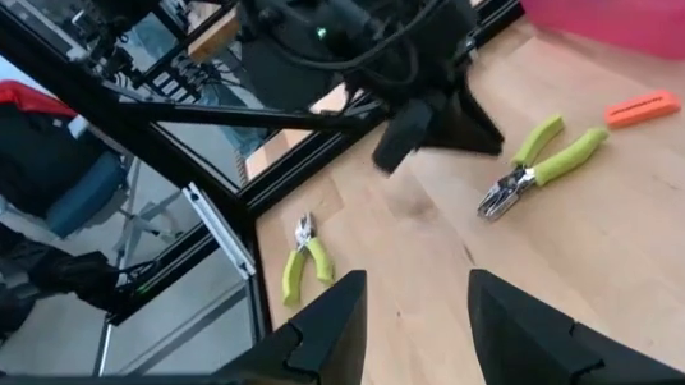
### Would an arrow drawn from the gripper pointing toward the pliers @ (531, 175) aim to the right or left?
right

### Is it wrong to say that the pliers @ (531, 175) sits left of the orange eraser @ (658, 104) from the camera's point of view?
no

